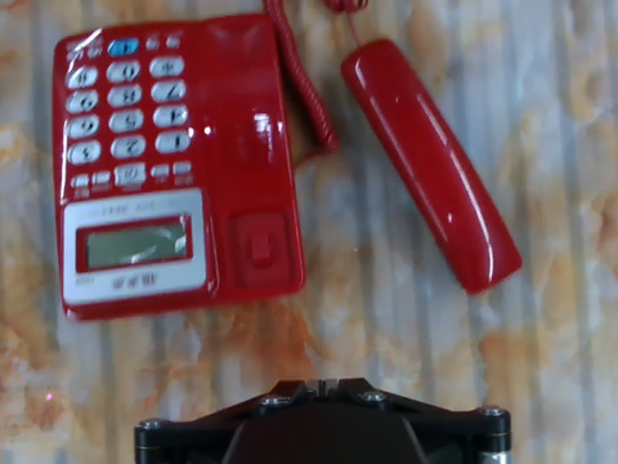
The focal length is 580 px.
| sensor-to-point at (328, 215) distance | 435 millimeters |
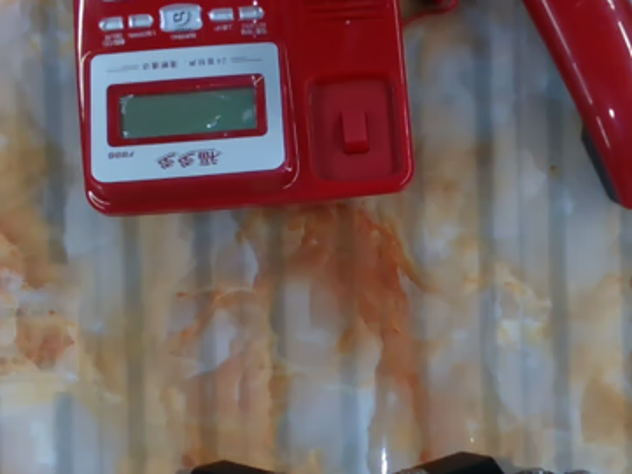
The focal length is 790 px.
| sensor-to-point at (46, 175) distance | 446 millimeters |
